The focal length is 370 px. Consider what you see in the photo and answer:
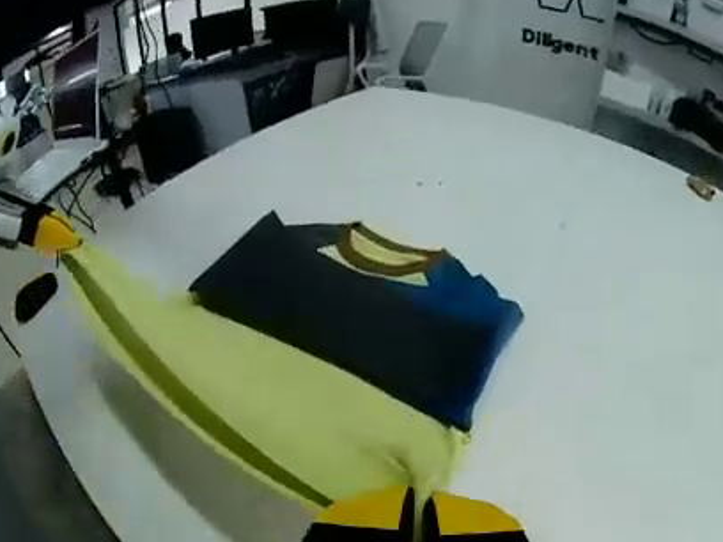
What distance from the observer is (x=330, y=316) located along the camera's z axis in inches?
14.31

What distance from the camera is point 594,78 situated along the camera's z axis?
1896mm

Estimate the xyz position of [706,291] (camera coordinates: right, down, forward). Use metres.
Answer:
(0.486, 0.009, 0.365)

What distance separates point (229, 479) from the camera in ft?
0.81

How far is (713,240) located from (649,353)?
0.42m

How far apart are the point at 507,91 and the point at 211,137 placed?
2.06 m

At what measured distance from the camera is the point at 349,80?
2537mm

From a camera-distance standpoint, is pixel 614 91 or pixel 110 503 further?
pixel 614 91

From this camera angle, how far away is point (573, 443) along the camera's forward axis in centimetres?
24.4

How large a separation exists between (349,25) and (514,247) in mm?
2514

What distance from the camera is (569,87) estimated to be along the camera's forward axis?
2.03 metres

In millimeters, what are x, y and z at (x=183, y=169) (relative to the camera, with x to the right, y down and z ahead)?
(-1411, -833, 2651)

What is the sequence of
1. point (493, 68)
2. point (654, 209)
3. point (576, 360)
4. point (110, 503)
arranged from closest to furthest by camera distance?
point (110, 503)
point (576, 360)
point (654, 209)
point (493, 68)

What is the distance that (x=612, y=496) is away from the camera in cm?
20.1

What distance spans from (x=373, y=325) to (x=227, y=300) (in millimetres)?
158

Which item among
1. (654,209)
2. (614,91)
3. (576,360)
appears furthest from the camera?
(614,91)

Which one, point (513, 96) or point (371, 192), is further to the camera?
point (513, 96)

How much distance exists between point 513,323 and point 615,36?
8.191 feet

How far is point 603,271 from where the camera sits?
40.1 cm

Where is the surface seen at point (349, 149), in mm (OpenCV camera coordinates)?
(-26, -238, 708)

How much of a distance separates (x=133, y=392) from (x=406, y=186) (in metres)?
0.47

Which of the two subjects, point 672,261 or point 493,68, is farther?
point 493,68

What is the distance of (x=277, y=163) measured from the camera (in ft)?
2.24
